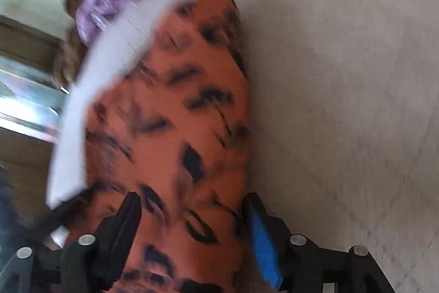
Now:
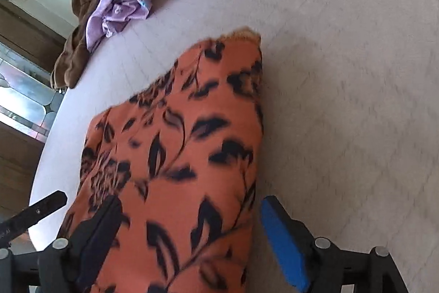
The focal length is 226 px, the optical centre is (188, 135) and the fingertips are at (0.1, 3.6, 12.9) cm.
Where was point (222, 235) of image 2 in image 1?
[206, 179]
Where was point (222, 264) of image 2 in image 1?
[208, 212]
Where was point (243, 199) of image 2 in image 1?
[226, 141]
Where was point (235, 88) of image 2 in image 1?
[208, 39]
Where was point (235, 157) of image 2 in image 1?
[211, 99]
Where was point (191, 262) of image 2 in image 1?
[179, 216]
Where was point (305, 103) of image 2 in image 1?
[287, 42]
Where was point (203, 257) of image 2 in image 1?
[188, 206]
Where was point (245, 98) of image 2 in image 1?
[218, 45]
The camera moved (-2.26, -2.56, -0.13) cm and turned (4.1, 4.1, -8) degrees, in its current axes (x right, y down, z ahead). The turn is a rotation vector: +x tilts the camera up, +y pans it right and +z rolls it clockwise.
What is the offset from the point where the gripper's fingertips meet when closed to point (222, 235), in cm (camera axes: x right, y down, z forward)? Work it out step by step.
In image 1: (206, 179)
Lens distortion: too large to triangulate
Depth by eye ≈ 11.7 cm
Right of the camera ≈ 1.9 cm
Down from the camera ≈ 5.6 cm
From the fingertips = (right, down, depth) - fingertips = (1.9, 5.6, 11.7) - (0.1, 3.6, 12.9) = (1.8, 2.0, -1.2) cm
Between the fingers? maybe
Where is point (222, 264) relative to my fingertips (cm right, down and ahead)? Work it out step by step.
In image 1: (208, 212)
Lens distortion: too large to triangulate
Depth by eye ≈ 11.1 cm
Right of the camera ≈ 1.9 cm
Down from the camera ≈ 7.3 cm
From the fingertips = (right, down, depth) - fingertips = (1.9, 7.3, 11.1) - (0.1, 3.6, 12.9) = (1.8, 3.7, -1.8) cm
Between the fingers? no
